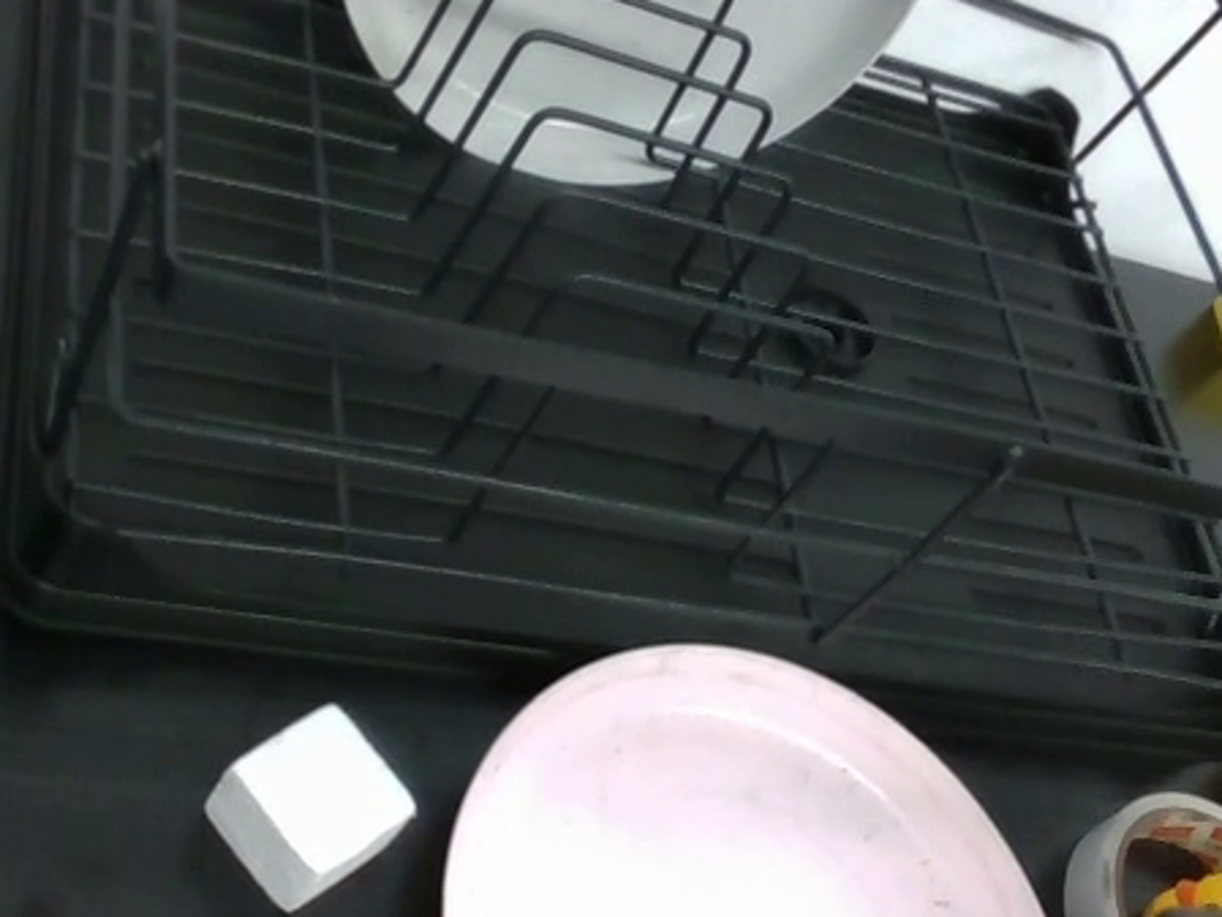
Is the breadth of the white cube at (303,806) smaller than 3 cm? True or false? False
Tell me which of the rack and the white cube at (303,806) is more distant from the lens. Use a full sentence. Out of the rack and the white cube at (303,806), the one further from the camera is the rack.
